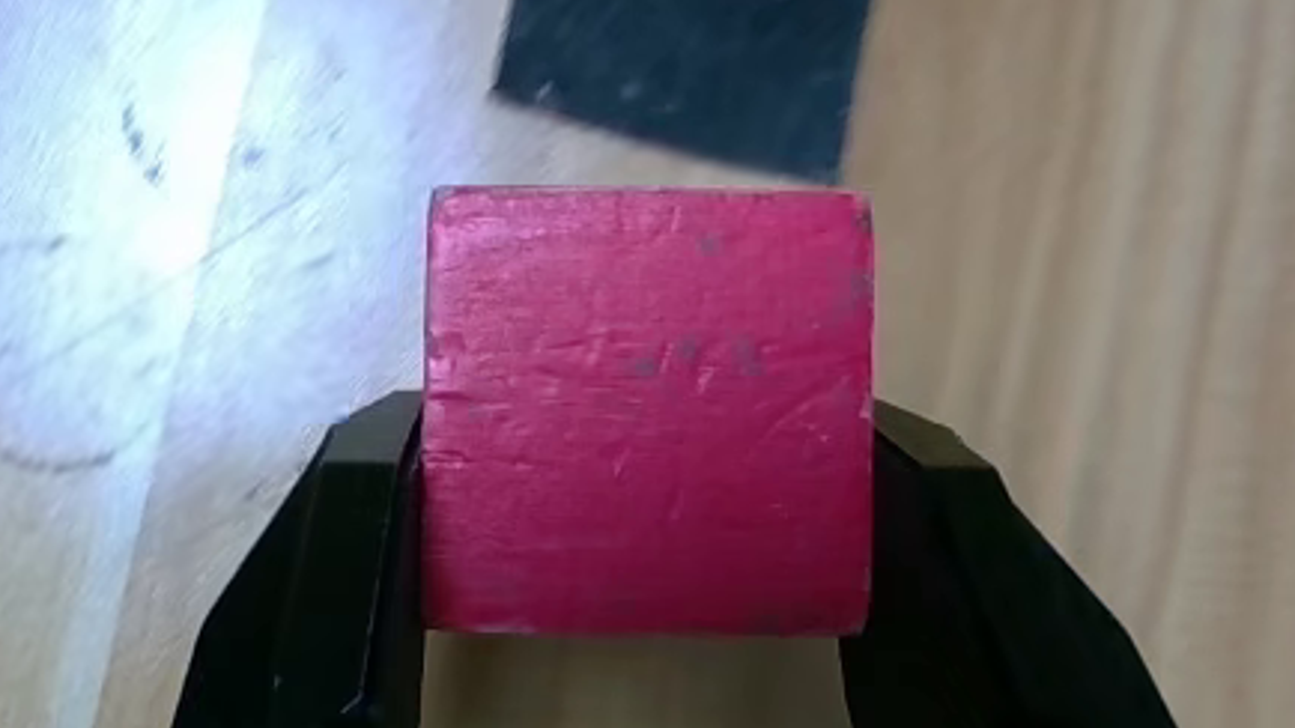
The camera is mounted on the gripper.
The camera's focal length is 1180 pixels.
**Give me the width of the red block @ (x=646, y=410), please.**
4.1 cm

